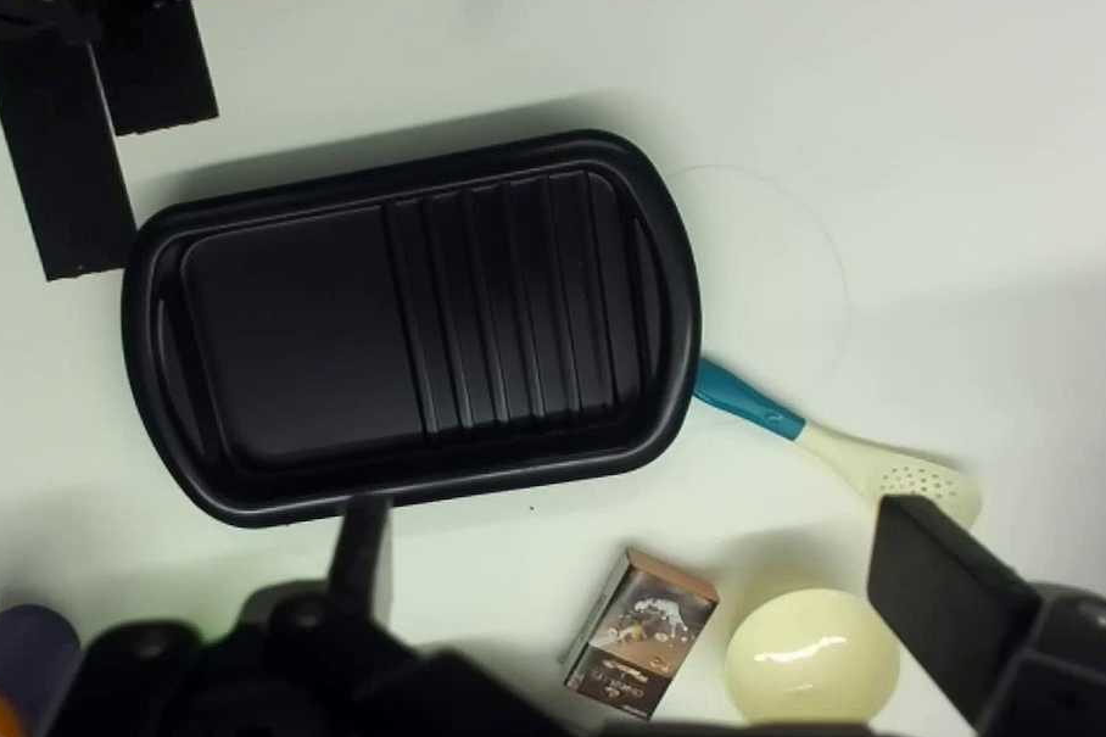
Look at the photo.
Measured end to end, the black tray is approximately 26.0cm.
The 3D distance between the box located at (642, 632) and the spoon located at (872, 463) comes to 13.6cm.
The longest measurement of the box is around 7.9cm.
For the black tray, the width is 15.3cm.
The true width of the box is 5.1cm.
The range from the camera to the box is 43.7cm.
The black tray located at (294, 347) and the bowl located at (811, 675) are 30.4cm apart.
